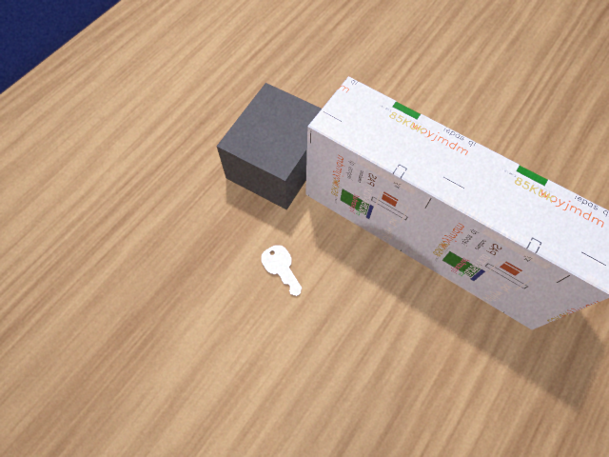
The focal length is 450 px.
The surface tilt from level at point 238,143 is 0 deg.
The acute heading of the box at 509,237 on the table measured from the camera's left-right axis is 34 deg.
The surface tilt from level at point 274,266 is 0 deg.
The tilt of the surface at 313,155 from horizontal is 90 deg.
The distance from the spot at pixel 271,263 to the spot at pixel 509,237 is 0.15 meters.
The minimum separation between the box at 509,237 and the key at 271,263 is 0.04 meters.
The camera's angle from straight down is 24 deg.
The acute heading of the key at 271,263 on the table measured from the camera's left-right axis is 58 deg.
